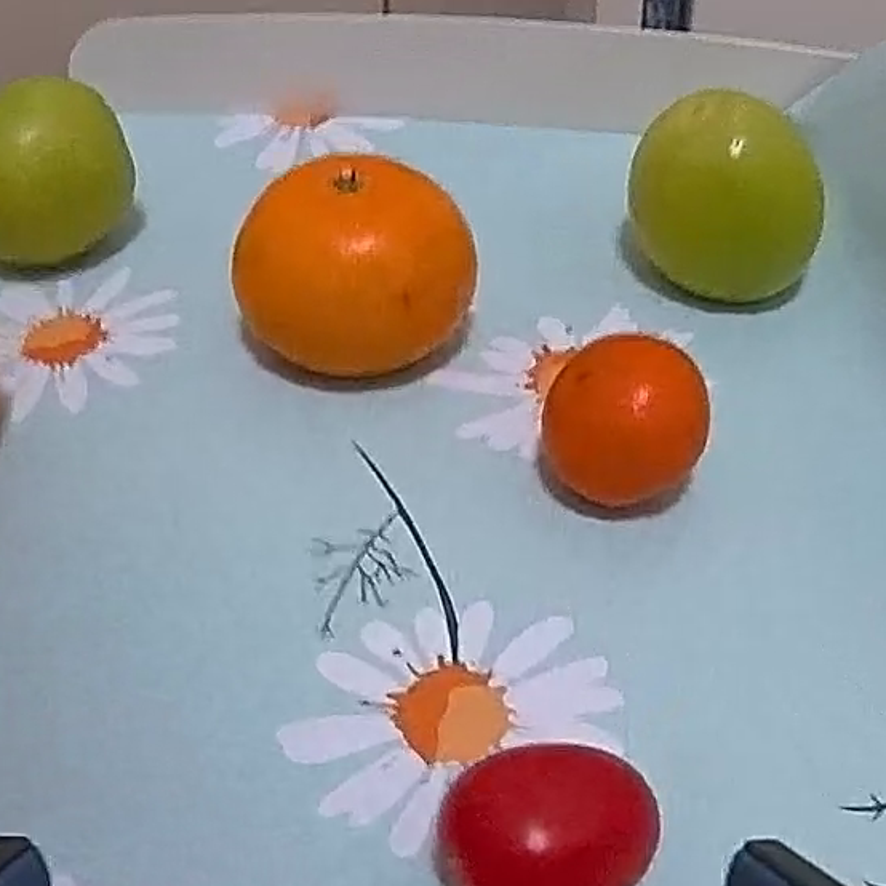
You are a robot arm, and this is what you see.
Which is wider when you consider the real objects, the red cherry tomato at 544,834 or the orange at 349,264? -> The orange
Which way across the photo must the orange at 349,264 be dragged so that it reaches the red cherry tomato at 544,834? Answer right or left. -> Right
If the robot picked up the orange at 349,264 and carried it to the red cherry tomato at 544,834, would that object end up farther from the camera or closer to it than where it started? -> Closer
